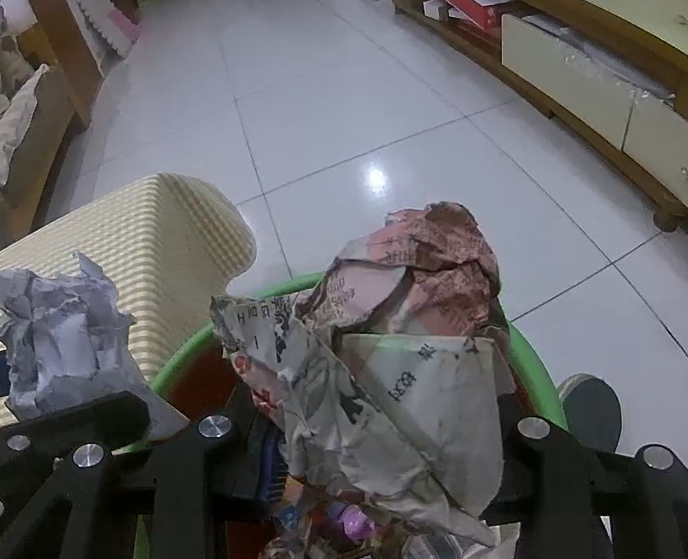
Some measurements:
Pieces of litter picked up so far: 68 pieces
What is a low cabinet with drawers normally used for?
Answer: It is normally used for storing household items.
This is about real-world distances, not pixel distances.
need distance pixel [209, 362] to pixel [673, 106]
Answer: Straight line: 87.4cm.
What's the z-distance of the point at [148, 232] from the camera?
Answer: 38.8cm from the camera.
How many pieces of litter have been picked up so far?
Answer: 68 pieces
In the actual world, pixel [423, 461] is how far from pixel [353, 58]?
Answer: About 162.6cm apart.
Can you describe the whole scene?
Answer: A crumpled sheet of printed paper is above a round bin with a green rim and some rubbish inside, with black gripper parts at the bottom of the view. To the left are a checked cloth and another crumpled piece of paper. Behind them, a shiny pale tiled floor stretches back past a low wooden cabinet on the right.
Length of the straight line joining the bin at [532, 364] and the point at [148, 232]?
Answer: My estimate is 35.4cm.
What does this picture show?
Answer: Crumpled printed paper is held over a green-rimmed bin by black gripper parts in a room with a tiled floor.
